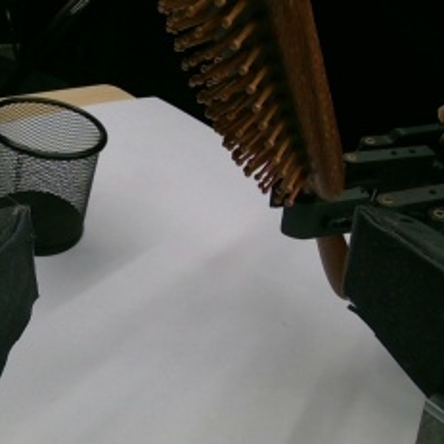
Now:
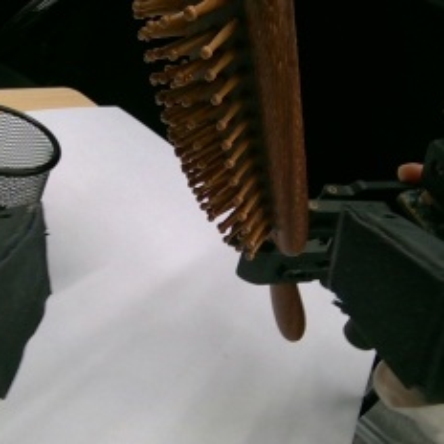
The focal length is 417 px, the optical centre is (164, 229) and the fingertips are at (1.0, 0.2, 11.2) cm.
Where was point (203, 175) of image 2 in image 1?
[235, 128]
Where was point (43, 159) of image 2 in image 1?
[92, 143]
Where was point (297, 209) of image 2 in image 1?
[329, 146]
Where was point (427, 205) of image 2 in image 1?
out of view
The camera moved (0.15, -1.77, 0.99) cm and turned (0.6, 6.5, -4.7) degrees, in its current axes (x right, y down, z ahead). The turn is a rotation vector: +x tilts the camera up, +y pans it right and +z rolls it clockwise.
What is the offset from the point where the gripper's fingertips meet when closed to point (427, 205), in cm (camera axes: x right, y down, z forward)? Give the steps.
Same point in image 1: out of view, so can't triangulate
Depth by eye ≈ 22.4 cm
Right of the camera ≈ 14.3 cm
Down from the camera ≈ -1.3 cm
Offset = (right, down, depth) − fingertips = (14.3, -1.3, 22.4) − (1.0, 0.2, 11.2) = (13.3, -1.5, 11.2) cm
Between the fingers? no
